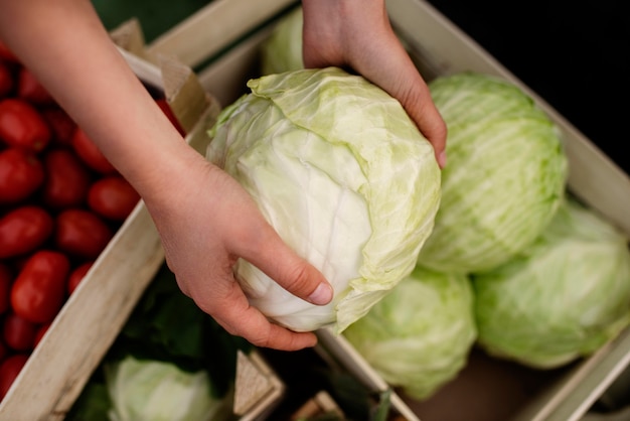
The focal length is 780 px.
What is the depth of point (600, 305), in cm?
77.3
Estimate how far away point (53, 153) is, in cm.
78.2
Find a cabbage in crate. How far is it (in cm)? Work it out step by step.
Position in the image: (330, 186)
Edges: (294, 72), (366, 311)
Span in pixels = √((366 - 294)² + (311 - 72)²) = 250 px
Physical span ≈ 17.5 cm
Distance = focal length · physical span / span in pixels = 780 · 17.5 / 250 = 54.6 cm
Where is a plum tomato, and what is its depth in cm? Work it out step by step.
Position in the image: (40, 286)
Edges: (27, 319), (54, 250)
Span in pixels = √((54 - 27)² + (319 - 250)²) = 74 px
Physical span ≈ 6.7 cm
Distance = focal length · physical span / span in pixels = 780 · 6.7 / 74 = 70.6 cm
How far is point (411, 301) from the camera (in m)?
0.75
